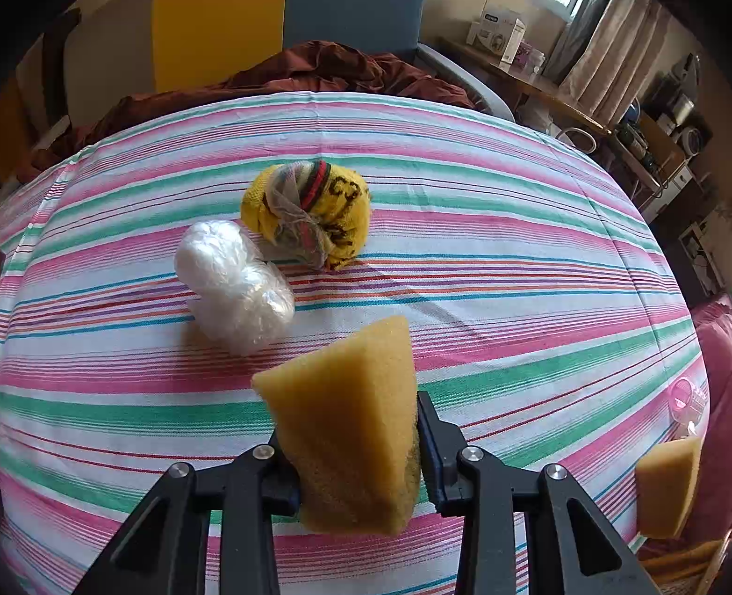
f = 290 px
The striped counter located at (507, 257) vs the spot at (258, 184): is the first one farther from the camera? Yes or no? Yes.
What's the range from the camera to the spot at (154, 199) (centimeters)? That's 16.8 cm.
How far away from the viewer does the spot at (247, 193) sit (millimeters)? That's 129 mm.
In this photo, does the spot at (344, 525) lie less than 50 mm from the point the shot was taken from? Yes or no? No.
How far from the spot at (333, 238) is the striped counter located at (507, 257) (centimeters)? 12.6 cm or so.
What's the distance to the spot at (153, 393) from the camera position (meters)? 0.108 m from the camera.
